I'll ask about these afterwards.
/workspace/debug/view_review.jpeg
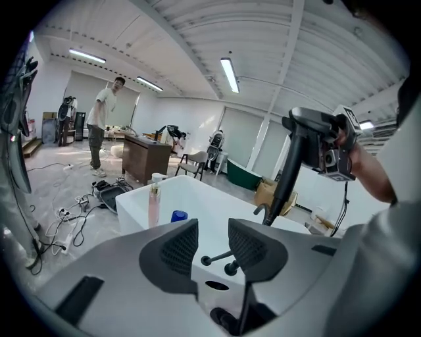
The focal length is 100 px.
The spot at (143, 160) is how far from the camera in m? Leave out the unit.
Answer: 1.26
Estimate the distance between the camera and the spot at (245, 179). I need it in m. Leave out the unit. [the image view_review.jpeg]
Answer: 3.08
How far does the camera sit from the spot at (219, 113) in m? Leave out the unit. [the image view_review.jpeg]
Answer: 3.66
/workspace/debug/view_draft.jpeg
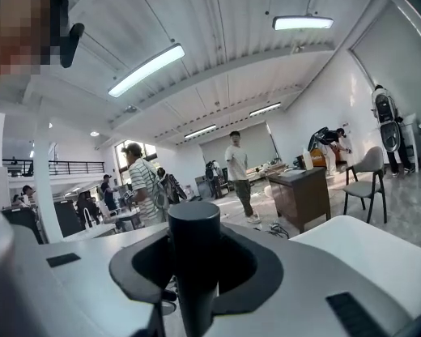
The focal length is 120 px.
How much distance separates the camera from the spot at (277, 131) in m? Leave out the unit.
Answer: 4.70
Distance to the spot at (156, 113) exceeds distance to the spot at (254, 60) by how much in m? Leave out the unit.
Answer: 1.08
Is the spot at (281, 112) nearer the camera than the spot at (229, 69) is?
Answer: no
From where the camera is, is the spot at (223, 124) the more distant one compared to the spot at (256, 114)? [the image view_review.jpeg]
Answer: yes
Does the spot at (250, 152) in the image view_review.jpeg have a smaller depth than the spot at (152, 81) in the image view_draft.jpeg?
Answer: no
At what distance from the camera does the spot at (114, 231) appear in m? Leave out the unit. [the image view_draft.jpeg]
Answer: 1.37
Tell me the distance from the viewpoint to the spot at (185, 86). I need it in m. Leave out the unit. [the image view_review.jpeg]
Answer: 3.34
